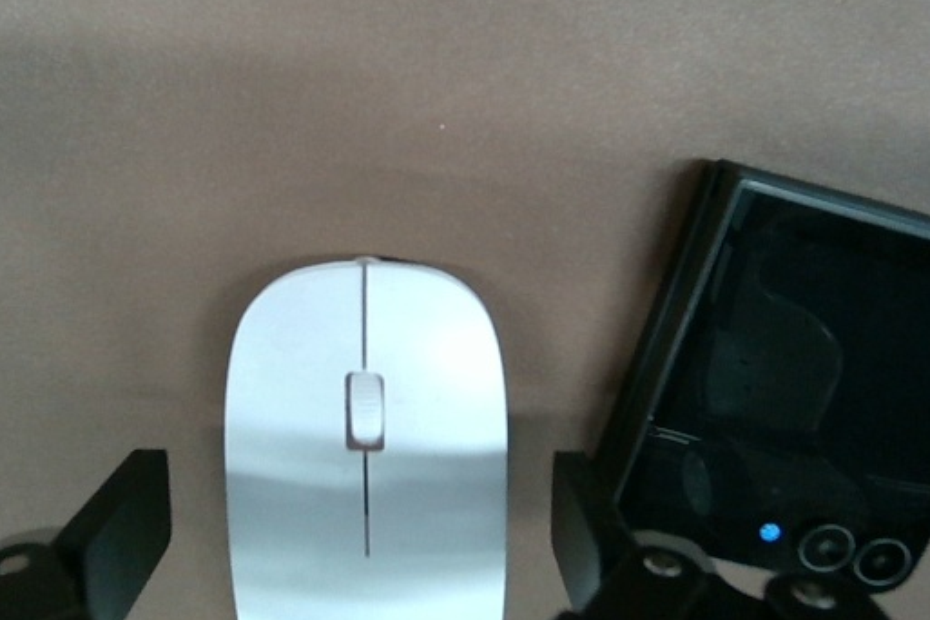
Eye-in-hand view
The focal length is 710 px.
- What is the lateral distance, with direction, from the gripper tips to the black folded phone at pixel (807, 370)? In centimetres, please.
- right 9cm
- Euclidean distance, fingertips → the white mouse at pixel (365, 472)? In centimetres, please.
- 3cm
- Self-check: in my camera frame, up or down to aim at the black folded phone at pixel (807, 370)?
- up
